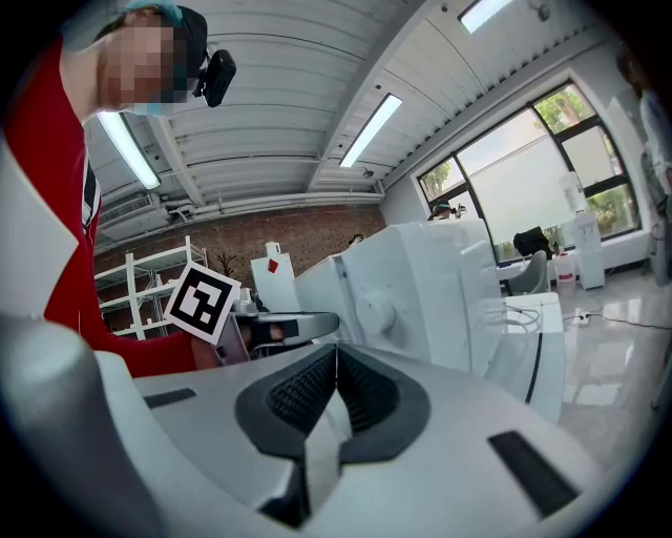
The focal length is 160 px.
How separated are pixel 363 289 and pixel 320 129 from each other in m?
2.364

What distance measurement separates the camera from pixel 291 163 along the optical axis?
7.060 ft

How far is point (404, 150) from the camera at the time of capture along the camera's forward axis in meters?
2.413

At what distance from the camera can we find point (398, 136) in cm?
202.2

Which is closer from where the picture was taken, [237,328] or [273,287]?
[237,328]

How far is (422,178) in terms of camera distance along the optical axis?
281.7cm

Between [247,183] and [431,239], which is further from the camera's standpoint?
[247,183]

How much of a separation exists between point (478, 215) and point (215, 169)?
4127mm

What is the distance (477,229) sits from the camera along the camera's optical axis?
200 millimetres

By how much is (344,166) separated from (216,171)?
185.4cm

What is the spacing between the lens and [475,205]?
6.801ft

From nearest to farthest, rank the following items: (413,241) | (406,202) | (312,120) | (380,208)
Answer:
(413,241) < (312,120) < (406,202) < (380,208)

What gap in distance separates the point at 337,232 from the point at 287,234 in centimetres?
99.0

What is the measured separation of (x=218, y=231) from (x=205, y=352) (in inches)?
115.83

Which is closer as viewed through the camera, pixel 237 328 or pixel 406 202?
pixel 237 328

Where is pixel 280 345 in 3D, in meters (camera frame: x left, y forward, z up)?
(0.059, 0.153, -0.083)

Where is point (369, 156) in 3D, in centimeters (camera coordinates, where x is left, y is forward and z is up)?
(-56.8, 241.6, 194.4)

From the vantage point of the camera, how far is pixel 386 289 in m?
0.137

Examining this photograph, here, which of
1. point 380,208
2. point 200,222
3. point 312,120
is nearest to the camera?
point 312,120

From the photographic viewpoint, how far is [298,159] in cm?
207.1

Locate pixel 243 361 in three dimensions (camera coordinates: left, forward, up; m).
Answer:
(0.086, 0.121, -0.087)

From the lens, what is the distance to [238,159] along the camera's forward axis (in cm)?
169.5

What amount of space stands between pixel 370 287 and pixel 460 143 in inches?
135.02
